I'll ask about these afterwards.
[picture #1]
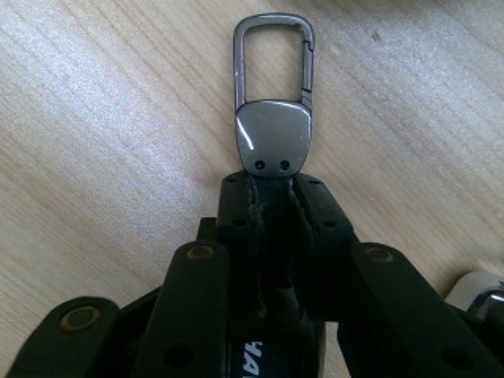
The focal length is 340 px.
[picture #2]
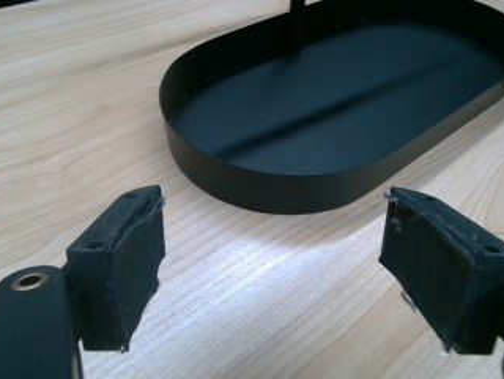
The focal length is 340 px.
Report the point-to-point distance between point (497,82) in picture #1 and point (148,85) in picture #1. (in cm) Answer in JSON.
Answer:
{"answer_cm": 9.8}
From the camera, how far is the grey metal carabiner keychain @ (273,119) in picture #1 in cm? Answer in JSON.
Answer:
{"answer_cm": 8.0}
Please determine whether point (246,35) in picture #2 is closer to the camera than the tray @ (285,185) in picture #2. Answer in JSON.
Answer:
{"answer": false}
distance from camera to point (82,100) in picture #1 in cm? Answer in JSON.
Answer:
{"answer_cm": 9.6}
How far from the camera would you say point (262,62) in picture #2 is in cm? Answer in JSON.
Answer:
{"answer_cm": 27.9}
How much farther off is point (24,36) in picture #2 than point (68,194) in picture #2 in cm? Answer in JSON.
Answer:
{"answer_cm": 12.5}
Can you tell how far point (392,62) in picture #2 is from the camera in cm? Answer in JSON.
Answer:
{"answer_cm": 28.7}
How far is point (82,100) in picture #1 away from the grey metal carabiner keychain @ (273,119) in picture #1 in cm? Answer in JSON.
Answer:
{"answer_cm": 5.7}
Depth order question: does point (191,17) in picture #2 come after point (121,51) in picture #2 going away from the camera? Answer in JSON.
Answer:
{"answer": true}
